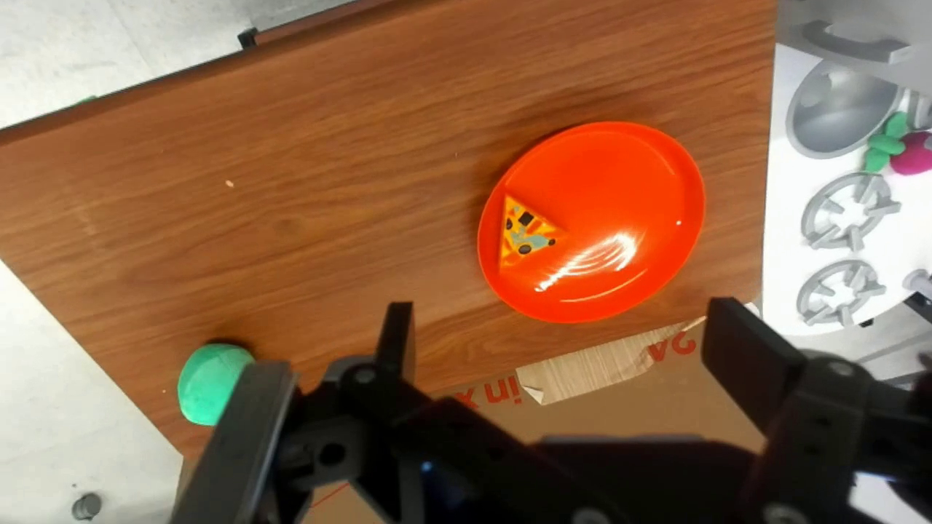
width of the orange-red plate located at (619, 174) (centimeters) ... 19.1
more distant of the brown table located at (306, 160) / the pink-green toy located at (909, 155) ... pink-green toy
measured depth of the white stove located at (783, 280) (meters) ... 0.940
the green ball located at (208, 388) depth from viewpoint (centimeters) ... 43.0
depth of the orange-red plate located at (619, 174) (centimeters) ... 43.2
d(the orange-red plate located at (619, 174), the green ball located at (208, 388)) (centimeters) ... 37.4
